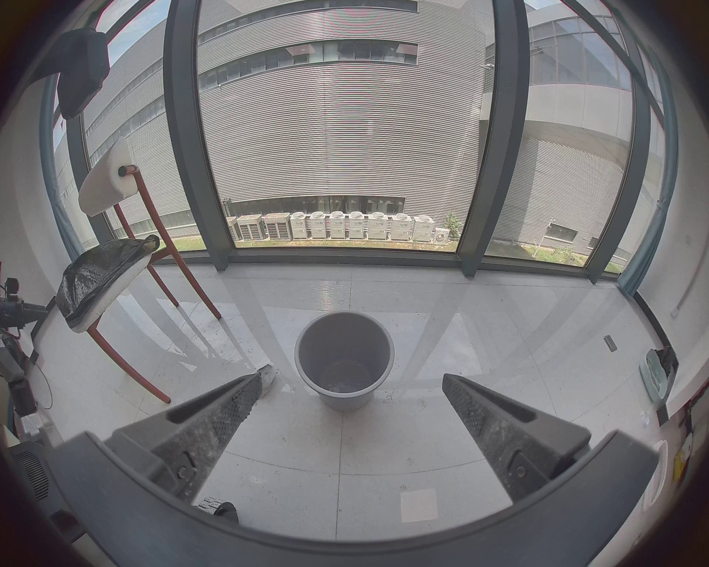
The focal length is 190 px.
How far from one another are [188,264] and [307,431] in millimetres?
1267

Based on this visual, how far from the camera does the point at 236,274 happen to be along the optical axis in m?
0.97

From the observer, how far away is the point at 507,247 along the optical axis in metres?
1.01

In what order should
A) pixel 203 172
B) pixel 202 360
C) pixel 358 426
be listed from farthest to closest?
pixel 203 172, pixel 202 360, pixel 358 426

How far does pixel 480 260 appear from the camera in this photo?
0.91 metres

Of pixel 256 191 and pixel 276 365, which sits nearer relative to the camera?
pixel 276 365

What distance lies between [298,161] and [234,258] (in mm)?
670

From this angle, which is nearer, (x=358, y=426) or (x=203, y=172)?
(x=358, y=426)

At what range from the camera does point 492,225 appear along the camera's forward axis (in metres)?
0.78

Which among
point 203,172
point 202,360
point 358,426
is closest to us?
point 358,426

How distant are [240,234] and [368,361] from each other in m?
1.00

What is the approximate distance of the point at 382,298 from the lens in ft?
2.80

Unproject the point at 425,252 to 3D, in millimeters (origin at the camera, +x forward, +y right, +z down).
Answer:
(1052, 418, -191)

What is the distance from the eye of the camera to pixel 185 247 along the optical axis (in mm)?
1050

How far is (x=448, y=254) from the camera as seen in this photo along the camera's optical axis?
105.0 centimetres

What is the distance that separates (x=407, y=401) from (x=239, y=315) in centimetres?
75.2

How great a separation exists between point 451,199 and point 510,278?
0.61 metres

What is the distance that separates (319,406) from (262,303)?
1.700 ft

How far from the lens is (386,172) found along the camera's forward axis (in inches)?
31.76

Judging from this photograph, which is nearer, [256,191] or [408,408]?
[408,408]

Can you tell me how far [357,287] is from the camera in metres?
0.90

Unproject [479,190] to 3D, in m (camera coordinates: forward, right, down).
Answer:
(0.789, 0.635, -0.479)

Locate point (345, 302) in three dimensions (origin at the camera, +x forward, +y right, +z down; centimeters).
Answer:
(83.4, -3.7, 7.2)
